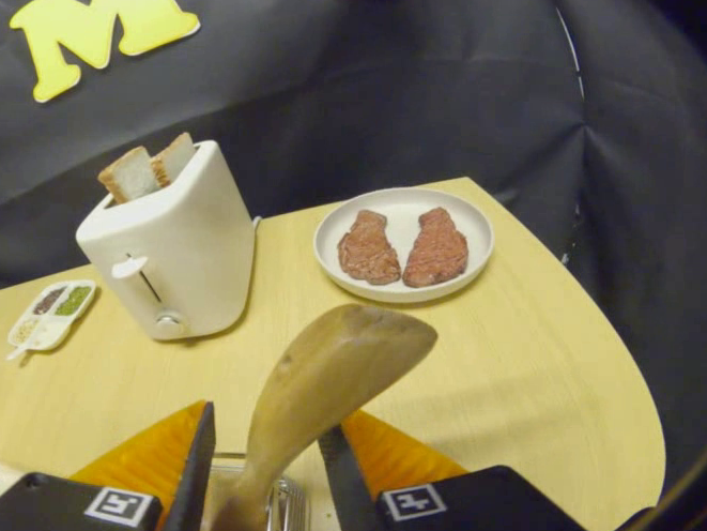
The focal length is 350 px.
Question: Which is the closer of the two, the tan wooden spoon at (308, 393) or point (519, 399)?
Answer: The tan wooden spoon at (308, 393).

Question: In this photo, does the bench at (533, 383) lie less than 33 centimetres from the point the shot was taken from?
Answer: Yes.

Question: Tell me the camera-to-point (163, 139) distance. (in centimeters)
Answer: 50.2 centimetres.

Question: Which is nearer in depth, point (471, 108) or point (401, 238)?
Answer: Point (401, 238).

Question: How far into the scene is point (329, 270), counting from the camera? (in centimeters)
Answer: 34.4 centimetres.

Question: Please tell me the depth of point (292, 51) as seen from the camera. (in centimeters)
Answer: 46.8 centimetres.

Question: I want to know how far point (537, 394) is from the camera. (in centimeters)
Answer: 22.8 centimetres.

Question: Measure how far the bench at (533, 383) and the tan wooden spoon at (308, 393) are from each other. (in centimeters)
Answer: 23.4 centimetres.

